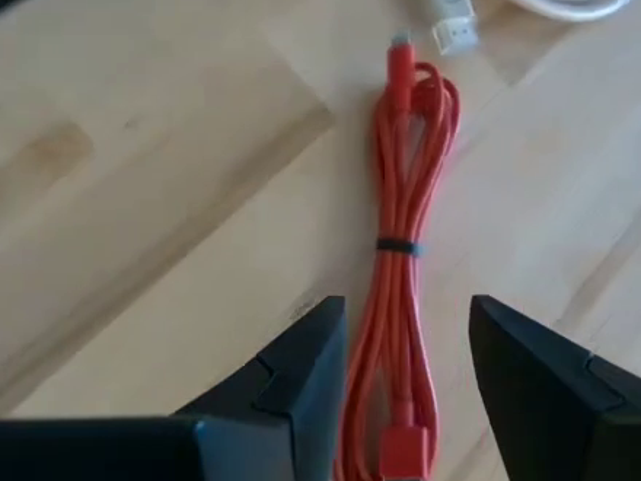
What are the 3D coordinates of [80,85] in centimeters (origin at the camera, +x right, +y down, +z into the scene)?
(-7.7, -5.0, 15.9)

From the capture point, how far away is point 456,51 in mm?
183

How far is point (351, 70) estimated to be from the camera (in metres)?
0.180

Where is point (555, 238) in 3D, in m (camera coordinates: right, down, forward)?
(0.102, -0.001, 0.194)

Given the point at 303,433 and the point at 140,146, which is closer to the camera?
the point at 303,433

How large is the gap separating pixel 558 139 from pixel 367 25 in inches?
3.82

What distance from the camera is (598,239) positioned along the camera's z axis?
198mm

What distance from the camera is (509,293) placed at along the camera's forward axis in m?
0.187

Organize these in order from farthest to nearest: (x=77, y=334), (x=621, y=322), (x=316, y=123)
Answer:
(x=621, y=322)
(x=316, y=123)
(x=77, y=334)

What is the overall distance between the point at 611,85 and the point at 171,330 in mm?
218

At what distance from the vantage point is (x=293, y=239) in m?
0.170

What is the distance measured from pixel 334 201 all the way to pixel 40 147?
0.096 meters

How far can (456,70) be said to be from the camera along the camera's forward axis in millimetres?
191

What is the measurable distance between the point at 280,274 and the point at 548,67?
0.494 ft

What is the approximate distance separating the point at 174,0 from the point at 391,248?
0.115m

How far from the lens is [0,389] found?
0.485 feet

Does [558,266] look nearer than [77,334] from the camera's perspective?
No

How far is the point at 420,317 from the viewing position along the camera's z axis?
0.583 feet

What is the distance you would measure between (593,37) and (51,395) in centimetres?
26.0

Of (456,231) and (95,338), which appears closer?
(95,338)

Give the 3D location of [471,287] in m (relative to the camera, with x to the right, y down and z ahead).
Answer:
(0.060, 0.019, 0.183)

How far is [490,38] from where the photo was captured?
7.70 inches

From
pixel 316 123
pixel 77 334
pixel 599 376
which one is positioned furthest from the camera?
pixel 316 123
